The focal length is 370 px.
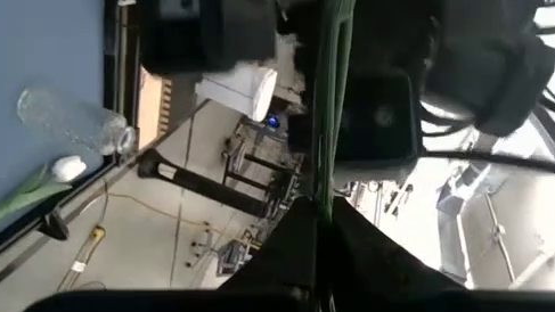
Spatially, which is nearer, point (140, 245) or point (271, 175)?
point (140, 245)

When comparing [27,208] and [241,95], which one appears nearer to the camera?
[27,208]

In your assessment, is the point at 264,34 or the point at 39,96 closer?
the point at 264,34

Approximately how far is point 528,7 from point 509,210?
3963 millimetres

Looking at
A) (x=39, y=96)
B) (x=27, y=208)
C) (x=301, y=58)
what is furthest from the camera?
(x=27, y=208)

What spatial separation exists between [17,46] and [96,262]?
8.659ft

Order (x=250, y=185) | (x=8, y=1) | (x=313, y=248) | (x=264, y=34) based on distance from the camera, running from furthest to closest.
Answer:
(x=250, y=185) → (x=8, y=1) → (x=264, y=34) → (x=313, y=248)

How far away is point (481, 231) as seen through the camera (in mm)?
3730

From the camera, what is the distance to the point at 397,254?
0.227 feet

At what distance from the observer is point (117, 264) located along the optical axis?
3032 mm

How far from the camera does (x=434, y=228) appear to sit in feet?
13.676

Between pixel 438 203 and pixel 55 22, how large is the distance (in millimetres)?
4421

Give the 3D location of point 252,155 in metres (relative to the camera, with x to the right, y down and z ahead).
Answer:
(-0.332, -0.009, 4.937)

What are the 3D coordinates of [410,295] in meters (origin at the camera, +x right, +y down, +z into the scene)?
(0.020, 0.021, 0.055)

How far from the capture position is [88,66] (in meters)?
0.542

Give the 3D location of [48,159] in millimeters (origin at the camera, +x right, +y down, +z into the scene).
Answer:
(-333, 6, 538)

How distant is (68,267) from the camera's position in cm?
235.7

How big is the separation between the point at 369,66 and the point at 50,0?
44.1 centimetres

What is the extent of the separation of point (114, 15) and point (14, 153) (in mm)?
233

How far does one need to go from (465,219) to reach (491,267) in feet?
2.257

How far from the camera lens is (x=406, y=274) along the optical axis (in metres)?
0.062

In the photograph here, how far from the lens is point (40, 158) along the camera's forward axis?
1.714 ft

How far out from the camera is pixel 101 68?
0.574m
